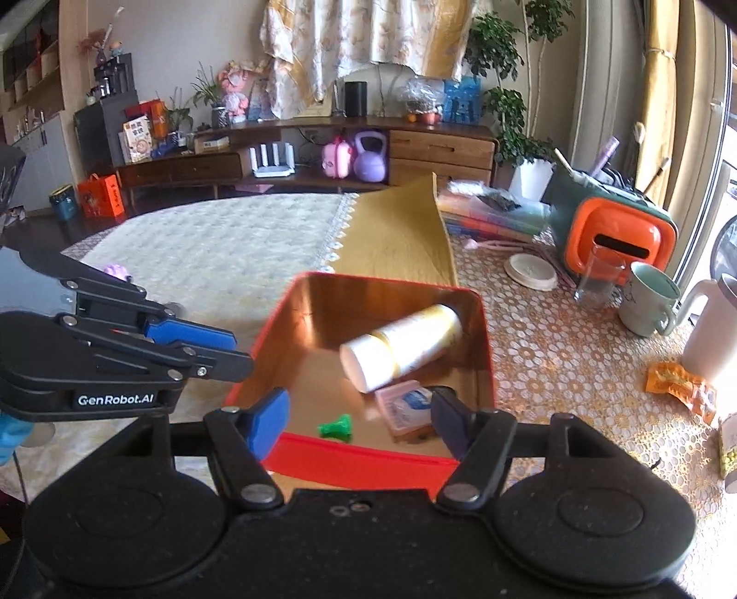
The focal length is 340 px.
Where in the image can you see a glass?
(599, 272)

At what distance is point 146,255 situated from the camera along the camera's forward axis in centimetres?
51.4

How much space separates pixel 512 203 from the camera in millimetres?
509

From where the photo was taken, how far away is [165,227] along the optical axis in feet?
1.95

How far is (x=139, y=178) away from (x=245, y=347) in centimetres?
236.6

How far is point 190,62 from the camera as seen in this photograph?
1.64m

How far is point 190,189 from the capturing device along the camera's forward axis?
2.07 meters

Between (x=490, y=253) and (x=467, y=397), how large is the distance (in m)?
0.30

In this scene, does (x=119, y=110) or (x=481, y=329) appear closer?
(x=481, y=329)

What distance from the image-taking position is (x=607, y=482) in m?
0.05

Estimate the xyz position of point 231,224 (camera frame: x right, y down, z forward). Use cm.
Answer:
(-23.9, -16.5, 58.6)

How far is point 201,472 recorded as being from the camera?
233mm

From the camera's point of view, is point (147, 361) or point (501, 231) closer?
point (147, 361)

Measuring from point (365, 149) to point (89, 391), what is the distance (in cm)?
178.0

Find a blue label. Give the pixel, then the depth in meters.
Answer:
(419, 399), 0.257 meters

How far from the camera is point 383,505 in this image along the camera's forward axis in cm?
5.3

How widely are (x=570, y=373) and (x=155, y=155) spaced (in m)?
2.53

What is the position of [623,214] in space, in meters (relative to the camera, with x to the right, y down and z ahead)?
(0.359, -0.136, 0.356)

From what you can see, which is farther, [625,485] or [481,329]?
[481,329]
